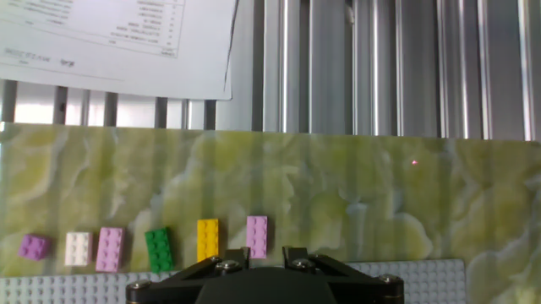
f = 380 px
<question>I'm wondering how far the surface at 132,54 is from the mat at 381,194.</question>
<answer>23.8 cm.</answer>
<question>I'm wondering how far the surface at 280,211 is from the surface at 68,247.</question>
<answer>16.3 cm.</answer>
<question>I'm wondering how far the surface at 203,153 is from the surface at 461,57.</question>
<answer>24.2 cm.</answer>
